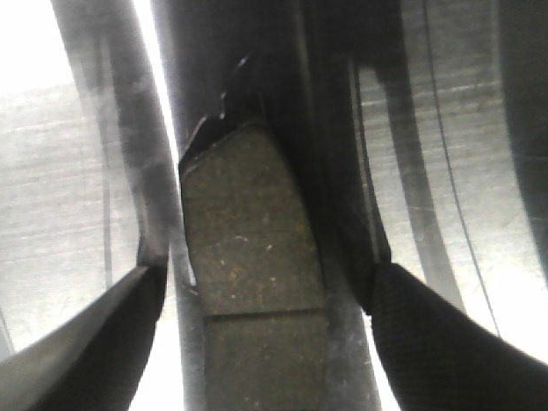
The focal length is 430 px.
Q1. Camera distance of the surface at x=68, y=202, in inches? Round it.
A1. 5 in

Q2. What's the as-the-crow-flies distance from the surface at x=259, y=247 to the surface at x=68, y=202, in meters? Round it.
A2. 0.06 m

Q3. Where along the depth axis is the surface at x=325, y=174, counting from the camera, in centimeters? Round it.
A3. 12 cm

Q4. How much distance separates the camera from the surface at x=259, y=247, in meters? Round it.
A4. 0.11 m

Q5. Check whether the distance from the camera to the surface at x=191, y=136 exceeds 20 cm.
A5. No

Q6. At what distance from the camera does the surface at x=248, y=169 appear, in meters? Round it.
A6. 0.11 m

